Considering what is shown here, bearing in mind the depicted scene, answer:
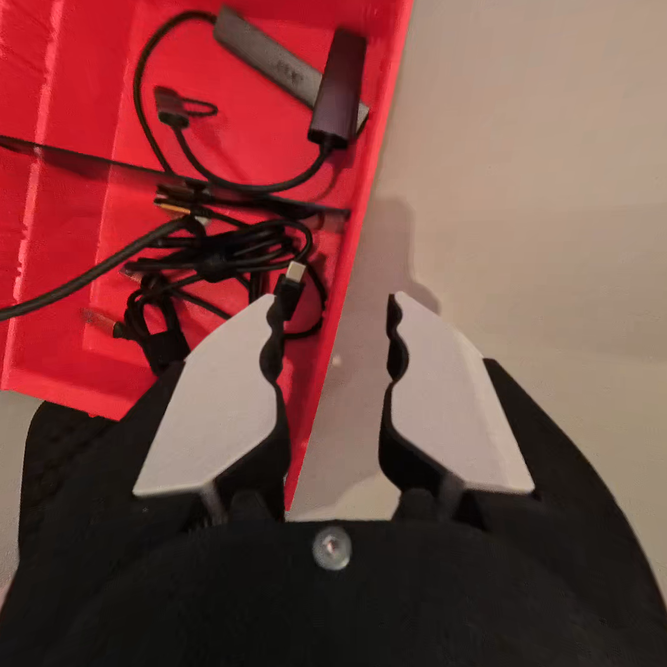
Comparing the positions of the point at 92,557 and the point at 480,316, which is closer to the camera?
the point at 92,557

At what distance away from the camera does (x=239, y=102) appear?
227 millimetres

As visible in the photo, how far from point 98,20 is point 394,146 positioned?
208 millimetres

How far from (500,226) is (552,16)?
0.135 metres

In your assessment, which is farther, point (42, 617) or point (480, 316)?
point (480, 316)

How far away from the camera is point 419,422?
7.6 cm

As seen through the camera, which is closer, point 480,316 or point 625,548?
point 625,548

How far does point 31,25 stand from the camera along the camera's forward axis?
6.94 inches

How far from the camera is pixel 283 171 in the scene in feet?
0.752

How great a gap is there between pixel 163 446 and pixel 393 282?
0.190m

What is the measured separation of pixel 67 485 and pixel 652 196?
1.036 ft

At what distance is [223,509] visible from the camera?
0.068 metres

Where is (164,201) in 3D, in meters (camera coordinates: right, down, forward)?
(-0.117, -0.093, 0.227)

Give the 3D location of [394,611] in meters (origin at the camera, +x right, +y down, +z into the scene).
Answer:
(0.008, 0.036, 0.046)

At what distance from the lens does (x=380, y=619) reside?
1.78 inches

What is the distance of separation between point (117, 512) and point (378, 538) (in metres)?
0.045

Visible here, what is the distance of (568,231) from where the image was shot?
21.5 centimetres

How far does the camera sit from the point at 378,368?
24.3cm

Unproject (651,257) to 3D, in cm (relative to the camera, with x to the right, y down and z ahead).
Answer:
(20.9, -5.0, 21.2)

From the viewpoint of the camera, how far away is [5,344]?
0.703 feet

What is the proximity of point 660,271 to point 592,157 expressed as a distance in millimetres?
87
